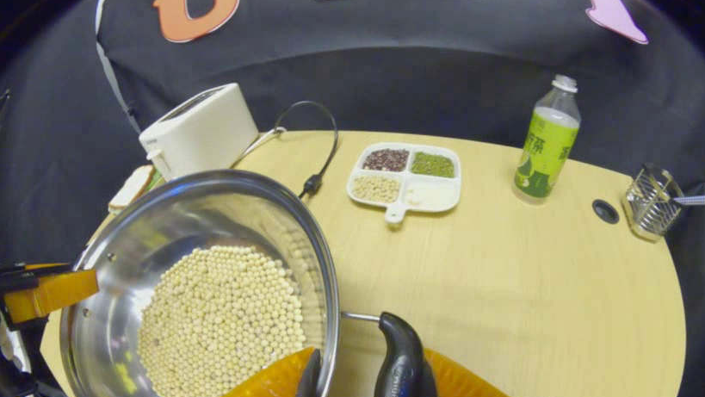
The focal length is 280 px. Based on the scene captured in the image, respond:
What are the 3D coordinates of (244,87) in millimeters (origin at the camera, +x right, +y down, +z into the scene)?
(-281, -344, 635)

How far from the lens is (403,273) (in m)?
0.30

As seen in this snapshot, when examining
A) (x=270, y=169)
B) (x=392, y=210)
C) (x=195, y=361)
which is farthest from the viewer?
(x=270, y=169)

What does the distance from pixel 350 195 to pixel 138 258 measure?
289mm

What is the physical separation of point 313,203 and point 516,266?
294mm

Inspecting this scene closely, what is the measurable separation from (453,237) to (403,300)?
115mm

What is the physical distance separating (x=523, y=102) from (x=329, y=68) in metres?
0.44

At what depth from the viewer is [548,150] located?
0.937 feet

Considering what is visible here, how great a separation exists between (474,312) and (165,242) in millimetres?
334

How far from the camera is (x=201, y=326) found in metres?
0.18

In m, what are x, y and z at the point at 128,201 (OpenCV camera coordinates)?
(-0.465, -0.021, 0.435)

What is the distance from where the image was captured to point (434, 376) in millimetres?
90

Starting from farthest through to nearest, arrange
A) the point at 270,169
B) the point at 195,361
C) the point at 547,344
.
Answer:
the point at 270,169
the point at 547,344
the point at 195,361

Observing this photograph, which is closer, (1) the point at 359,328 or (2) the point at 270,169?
(1) the point at 359,328

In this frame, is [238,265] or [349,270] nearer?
[238,265]

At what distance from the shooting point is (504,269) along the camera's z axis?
0.28 m

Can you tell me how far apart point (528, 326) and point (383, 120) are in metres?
0.56

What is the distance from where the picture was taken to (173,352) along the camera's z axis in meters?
0.17

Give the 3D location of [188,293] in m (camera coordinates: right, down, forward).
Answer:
(-0.155, 0.093, 0.210)

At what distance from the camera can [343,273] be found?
30.8 centimetres

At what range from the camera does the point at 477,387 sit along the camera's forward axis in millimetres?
76

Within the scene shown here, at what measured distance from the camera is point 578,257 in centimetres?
26.4

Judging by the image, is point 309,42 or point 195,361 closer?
point 195,361
